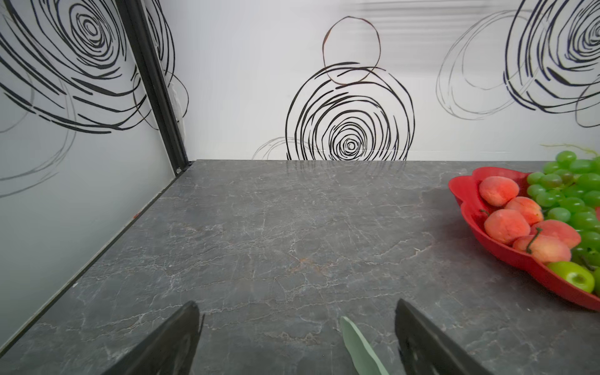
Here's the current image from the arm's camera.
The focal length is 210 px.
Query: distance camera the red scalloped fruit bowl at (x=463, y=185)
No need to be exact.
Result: Measured from the camera, the red scalloped fruit bowl is 0.32 metres away.
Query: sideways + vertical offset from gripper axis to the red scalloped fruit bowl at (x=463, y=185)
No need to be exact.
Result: The in-plane displacement from the gripper axis to the red scalloped fruit bowl at (x=463, y=185) amounts to 0.25 metres to the right and 0.05 metres down.
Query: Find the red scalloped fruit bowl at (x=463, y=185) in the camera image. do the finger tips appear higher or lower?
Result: In the camera image, the finger tips appear lower than the red scalloped fruit bowl at (x=463, y=185).
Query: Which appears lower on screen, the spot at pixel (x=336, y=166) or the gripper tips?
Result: The gripper tips are lower in the picture.
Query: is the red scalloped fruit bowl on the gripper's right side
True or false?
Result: true
